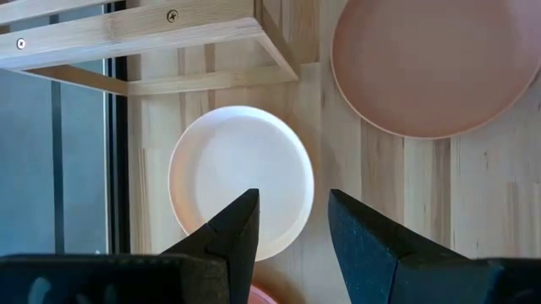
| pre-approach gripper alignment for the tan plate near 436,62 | Right 15.9cm, up 4.9cm. |
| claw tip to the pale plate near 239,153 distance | 24.1cm. |
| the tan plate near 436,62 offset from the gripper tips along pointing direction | 20.0cm. |
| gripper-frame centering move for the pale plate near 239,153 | Left 5.2cm, down 6.1cm. |
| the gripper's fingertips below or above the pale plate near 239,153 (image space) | Below. |
